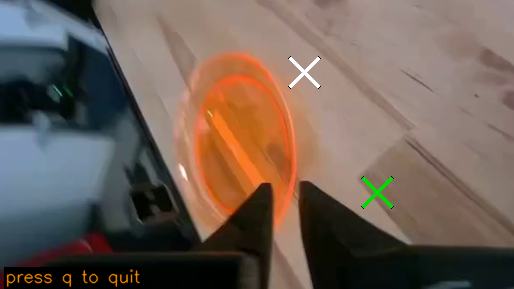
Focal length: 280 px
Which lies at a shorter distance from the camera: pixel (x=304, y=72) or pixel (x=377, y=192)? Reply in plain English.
Pixel (x=377, y=192), by the look of it.

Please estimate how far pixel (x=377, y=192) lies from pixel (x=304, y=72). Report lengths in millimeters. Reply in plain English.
91 millimeters

